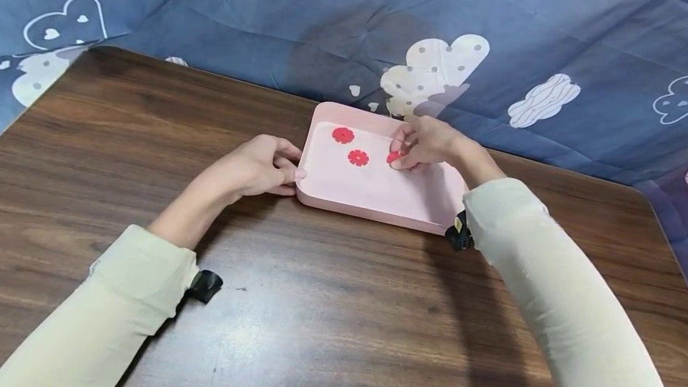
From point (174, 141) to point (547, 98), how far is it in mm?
544

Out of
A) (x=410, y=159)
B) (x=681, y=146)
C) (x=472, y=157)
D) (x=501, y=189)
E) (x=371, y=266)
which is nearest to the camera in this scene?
(x=501, y=189)

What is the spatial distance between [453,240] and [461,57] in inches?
10.95

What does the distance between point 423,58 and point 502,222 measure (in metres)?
0.294

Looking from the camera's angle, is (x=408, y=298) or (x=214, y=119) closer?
(x=408, y=298)

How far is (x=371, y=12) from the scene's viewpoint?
1.515ft

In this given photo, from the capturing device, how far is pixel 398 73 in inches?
21.53

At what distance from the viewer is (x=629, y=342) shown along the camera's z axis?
27.7 centimetres

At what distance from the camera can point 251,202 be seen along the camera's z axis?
0.475m

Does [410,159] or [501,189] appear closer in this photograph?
[501,189]

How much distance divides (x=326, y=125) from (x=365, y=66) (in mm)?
117

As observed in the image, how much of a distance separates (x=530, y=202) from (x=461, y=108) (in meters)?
0.271

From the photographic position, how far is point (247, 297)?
0.421 metres

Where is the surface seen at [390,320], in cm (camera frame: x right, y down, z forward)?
(5.4, 16.2, 44.2)

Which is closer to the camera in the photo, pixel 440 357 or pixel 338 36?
pixel 440 357

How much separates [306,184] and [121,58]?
0.356m

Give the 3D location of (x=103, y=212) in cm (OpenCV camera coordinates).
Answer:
(-26.9, 2.3, 42.4)

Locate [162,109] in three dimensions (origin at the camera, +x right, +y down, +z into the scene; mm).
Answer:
(-254, -130, 516)

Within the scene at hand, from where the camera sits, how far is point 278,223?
1.544 ft

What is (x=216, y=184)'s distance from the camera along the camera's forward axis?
1.153 feet

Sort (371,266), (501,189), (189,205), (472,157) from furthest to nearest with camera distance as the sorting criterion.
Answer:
(371,266) → (472,157) → (501,189) → (189,205)

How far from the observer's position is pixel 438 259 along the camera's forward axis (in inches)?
19.69

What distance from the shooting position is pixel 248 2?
0.457 m
